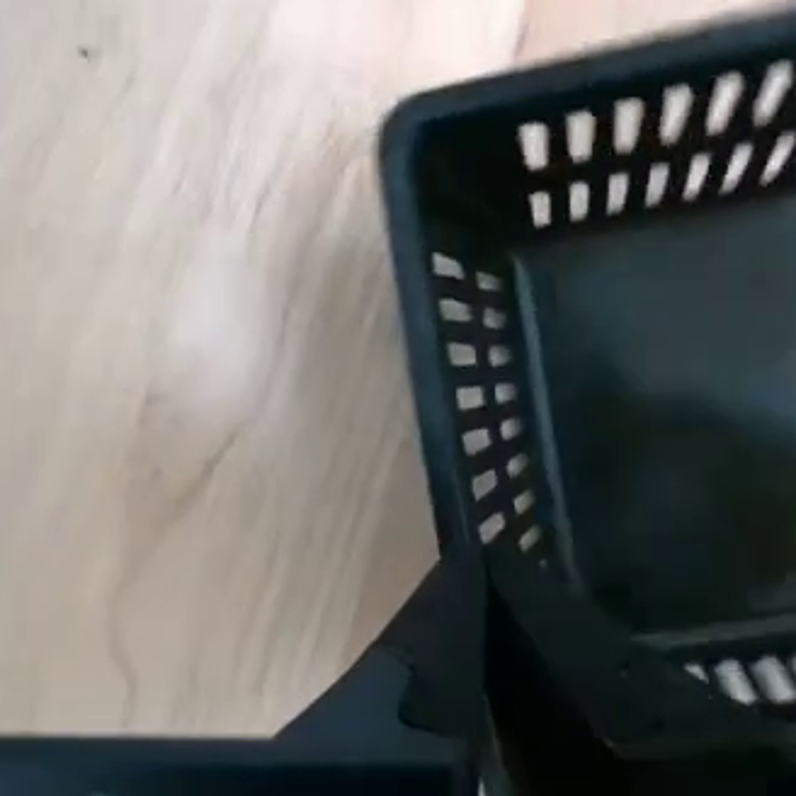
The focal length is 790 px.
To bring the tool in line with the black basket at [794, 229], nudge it right.
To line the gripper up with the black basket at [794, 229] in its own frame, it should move 6.8 cm to the right and 4.1 cm up.
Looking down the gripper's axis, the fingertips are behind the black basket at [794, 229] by 6.2 cm.
